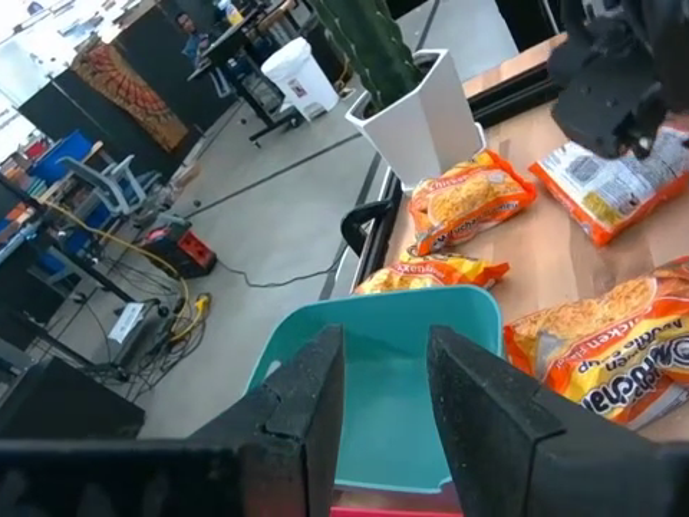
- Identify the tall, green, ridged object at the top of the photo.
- A cactus
- The spot at (x=478, y=486) and the teal bin at (x=382, y=381): which one is nearer to the camera?
- the spot at (x=478, y=486)
- Checking: how far is the spot at (x=197, y=216) from my camera right now? No need to be exact. Spell it out.
- four hundred twenty-six centimetres
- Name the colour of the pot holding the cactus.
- The pot is white.
- Depth estimate for the spot at (x=150, y=128), please. No need to be exact. Spell it out.
- five hundred three centimetres
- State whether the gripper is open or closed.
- The gripper is open.
